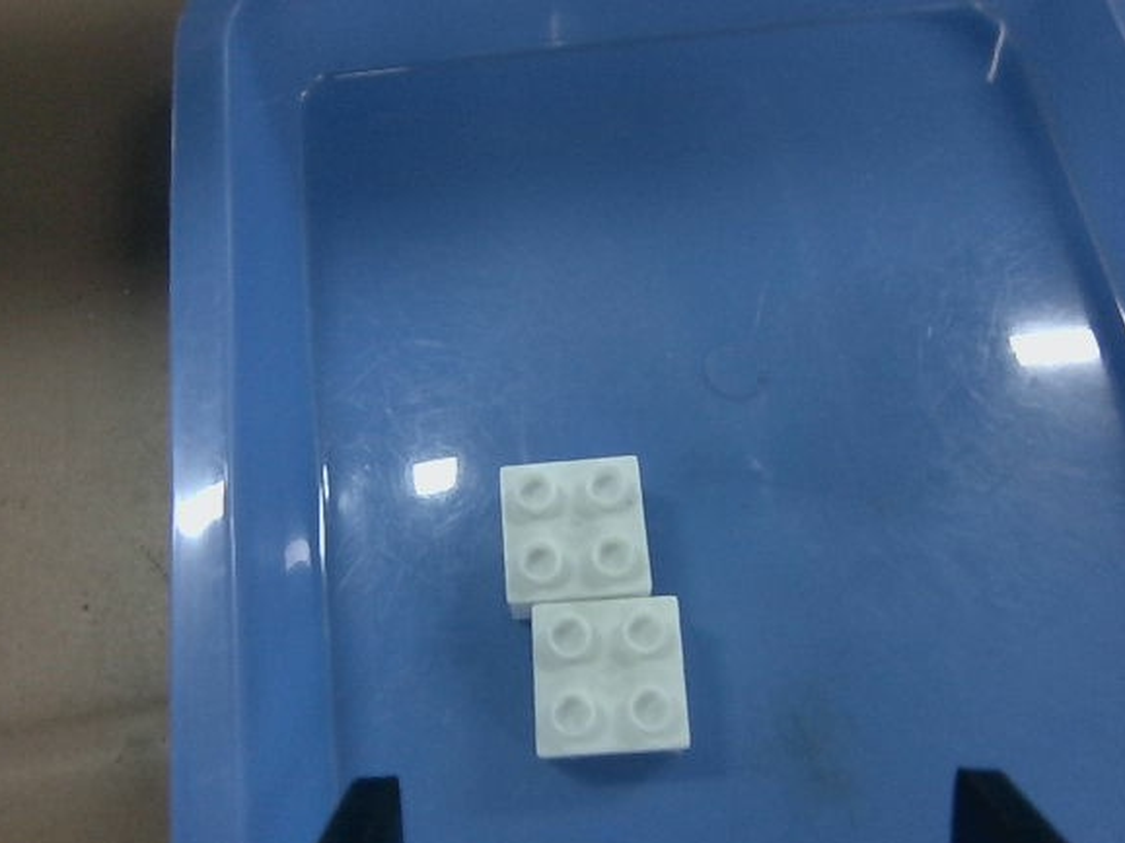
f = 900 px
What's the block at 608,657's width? Best guess: 3.1 centimeters.
